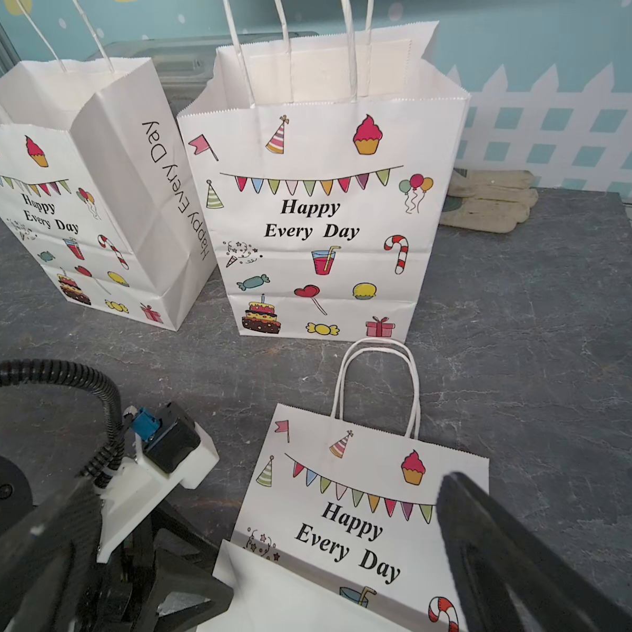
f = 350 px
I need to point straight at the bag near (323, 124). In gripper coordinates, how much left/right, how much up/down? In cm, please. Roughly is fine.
right: 4 cm, up: 8 cm
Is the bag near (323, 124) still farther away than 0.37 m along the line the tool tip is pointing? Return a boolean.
false
